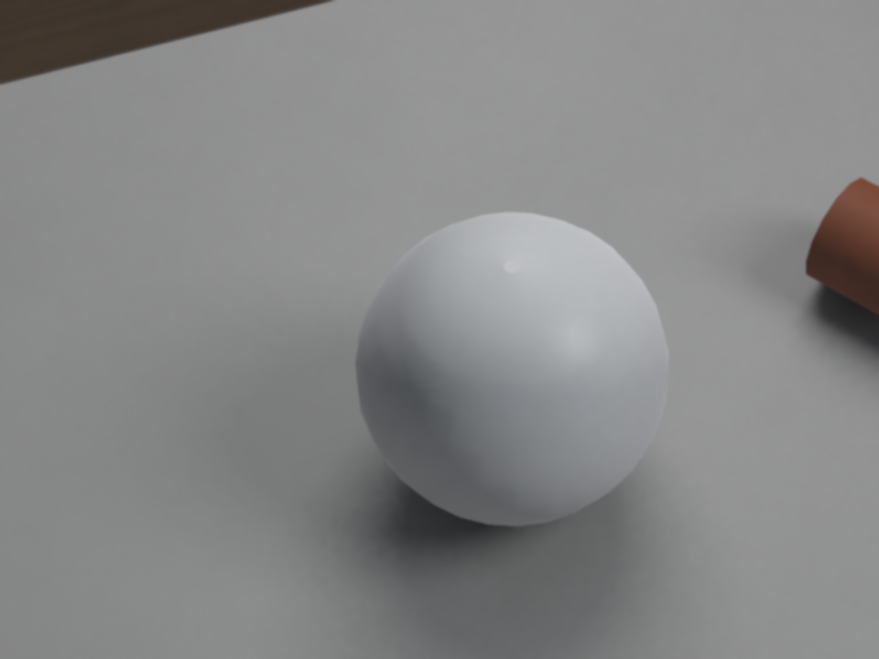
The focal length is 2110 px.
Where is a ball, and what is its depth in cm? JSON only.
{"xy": [512, 369], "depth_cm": 39.0}
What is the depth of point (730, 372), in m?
0.458
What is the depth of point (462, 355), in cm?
39.1
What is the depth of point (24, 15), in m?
1.525
